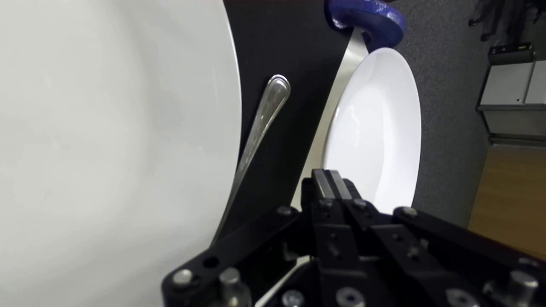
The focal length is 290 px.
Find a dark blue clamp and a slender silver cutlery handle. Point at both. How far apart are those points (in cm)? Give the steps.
Dark blue clamp: at (371, 21), depth ≈ 21.4 cm
Slender silver cutlery handle: at (265, 117), depth ≈ 18.4 cm
Gap in the image plane ≈ 10.7 cm
Depth gap = 21.4 - 18.4 = 3.0 cm
Total distance = sqrt(gap in the image plane^2 + depth gap^2) = sqrt(10.7^2 + 3.0^2) = 11.1 cm
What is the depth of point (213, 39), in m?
0.14
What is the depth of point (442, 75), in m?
2.18
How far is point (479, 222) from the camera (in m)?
2.99
